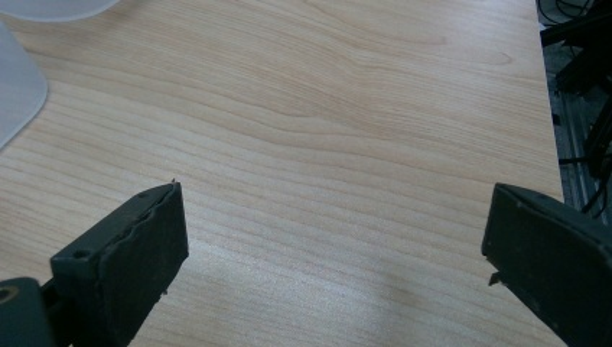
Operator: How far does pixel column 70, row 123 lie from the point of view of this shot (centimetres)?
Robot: Approximately 15.1 centimetres
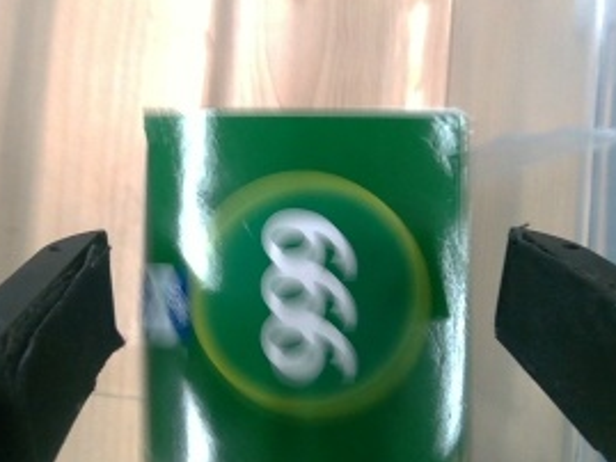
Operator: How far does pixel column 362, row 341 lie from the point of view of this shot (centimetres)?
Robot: Approximately 11.4 centimetres
